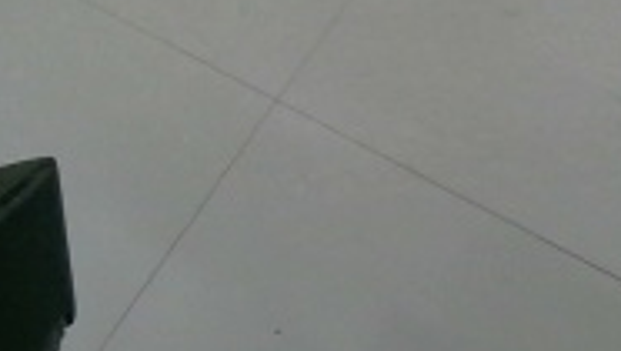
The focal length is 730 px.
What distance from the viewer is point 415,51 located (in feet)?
0.63

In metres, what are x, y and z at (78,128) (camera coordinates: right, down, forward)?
(-0.062, -0.013, 0.198)

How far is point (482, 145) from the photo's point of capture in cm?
18.1

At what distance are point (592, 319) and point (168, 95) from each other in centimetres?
12.1

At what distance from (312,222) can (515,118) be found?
0.06 meters

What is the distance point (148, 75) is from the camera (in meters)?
0.20

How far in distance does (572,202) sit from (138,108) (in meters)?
0.12

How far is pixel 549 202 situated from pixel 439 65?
1.83 inches

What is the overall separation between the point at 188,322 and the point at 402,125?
72mm

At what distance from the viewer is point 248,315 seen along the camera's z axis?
0.17 metres

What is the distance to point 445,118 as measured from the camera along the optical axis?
7.29 inches

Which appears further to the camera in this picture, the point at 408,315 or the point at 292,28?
the point at 292,28

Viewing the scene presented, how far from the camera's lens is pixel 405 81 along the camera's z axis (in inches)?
7.51

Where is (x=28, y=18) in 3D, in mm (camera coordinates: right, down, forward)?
(-82, -46, 214)

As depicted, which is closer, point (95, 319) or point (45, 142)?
point (95, 319)

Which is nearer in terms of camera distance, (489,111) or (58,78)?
(489,111)

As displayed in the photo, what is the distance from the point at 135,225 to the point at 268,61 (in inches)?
2.20

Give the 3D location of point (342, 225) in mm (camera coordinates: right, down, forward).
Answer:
(8, 12, 179)

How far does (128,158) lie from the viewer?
19.3 centimetres

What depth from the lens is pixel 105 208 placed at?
18.9cm

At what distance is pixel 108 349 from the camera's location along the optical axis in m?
0.17
